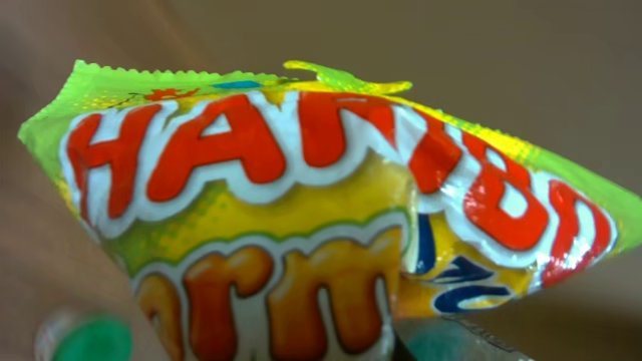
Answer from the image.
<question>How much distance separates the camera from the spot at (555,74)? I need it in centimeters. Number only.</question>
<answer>38.3</answer>
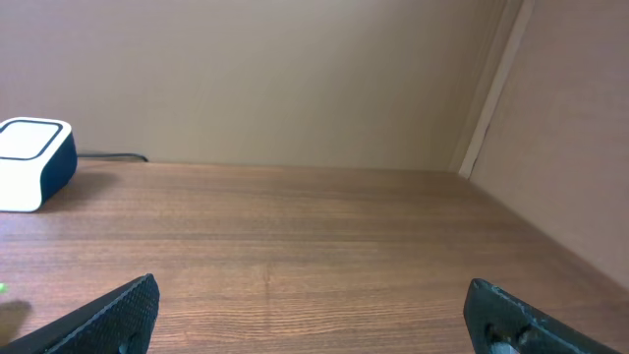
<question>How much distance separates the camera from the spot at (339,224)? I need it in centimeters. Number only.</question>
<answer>47.7</answer>
